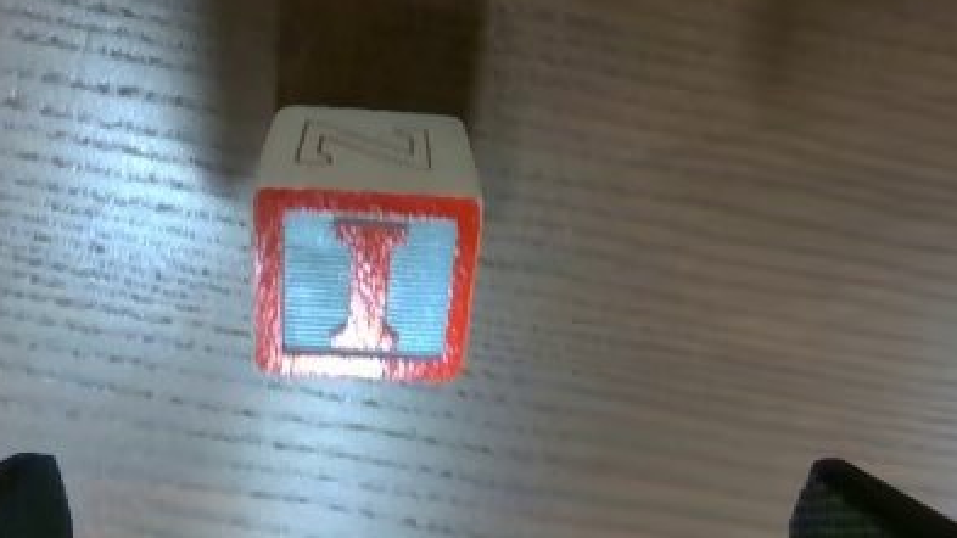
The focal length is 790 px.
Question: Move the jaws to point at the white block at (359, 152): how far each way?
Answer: 8mm to the left; 32mm up

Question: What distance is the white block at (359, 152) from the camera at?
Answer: 111mm

